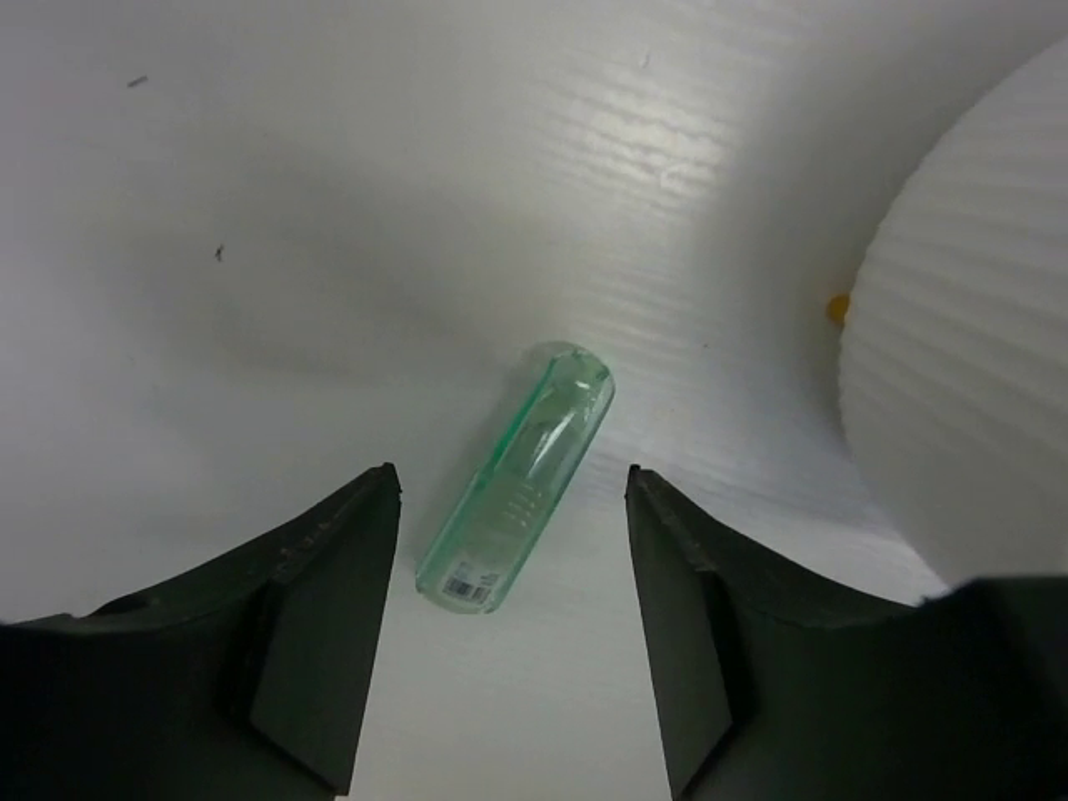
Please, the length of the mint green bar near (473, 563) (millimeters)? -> 85mm
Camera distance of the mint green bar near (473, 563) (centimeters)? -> 18.5cm
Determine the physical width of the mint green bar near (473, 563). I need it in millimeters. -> 23mm
